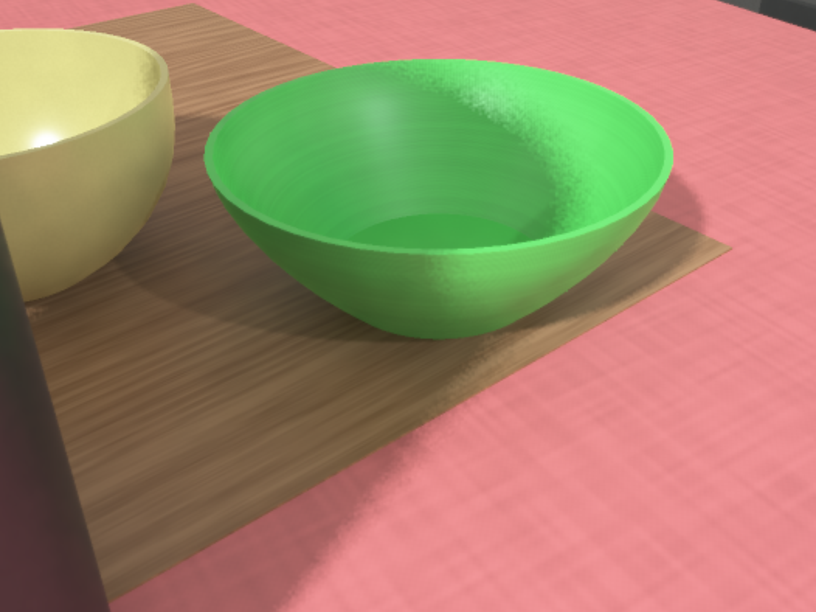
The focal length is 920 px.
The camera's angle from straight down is 56 deg.
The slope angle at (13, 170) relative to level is 89 deg.
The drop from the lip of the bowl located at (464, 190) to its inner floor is 4.1 centimetres.
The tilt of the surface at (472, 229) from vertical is 90 deg.
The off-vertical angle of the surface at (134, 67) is 2 deg.
